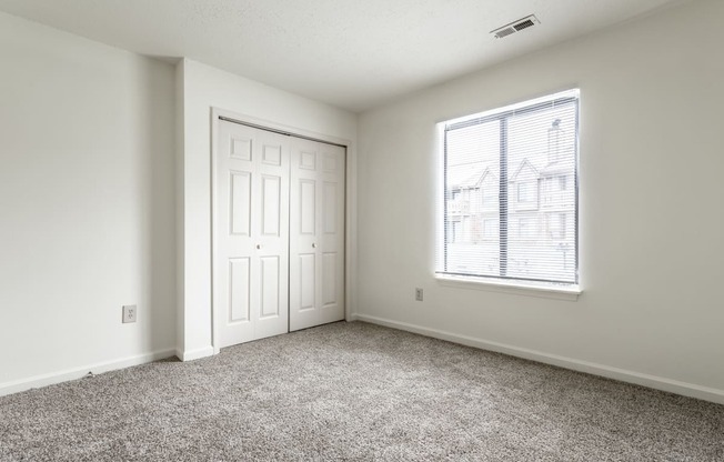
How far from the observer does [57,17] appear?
8.00 ft

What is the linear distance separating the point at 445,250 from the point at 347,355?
138 cm

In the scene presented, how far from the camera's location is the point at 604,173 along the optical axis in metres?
2.61

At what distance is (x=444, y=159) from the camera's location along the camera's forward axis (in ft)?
11.9

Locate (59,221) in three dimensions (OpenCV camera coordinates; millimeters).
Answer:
(-2073, -65, 2551)

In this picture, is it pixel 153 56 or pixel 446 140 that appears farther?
pixel 446 140

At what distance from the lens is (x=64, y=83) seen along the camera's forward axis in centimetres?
259

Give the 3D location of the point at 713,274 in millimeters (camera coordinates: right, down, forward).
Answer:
(2085, 260, 2209)

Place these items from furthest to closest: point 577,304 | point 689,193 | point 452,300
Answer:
1. point 452,300
2. point 577,304
3. point 689,193

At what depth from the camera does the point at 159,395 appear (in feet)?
7.51

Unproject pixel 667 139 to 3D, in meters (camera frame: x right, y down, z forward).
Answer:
(1.94, -0.58, 2.37)

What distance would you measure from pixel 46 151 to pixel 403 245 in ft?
9.85

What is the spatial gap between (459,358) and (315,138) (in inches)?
102

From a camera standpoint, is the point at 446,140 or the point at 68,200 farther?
the point at 446,140

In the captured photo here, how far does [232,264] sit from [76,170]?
1339mm

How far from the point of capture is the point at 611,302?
258 cm

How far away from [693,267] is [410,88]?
2643 millimetres

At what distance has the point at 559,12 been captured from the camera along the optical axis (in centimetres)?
242

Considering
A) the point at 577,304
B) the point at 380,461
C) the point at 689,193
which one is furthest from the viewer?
the point at 577,304

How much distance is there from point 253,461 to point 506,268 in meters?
2.41

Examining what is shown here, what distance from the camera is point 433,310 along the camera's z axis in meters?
3.64

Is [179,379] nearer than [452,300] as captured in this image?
Yes

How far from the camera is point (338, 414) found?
2.05 meters
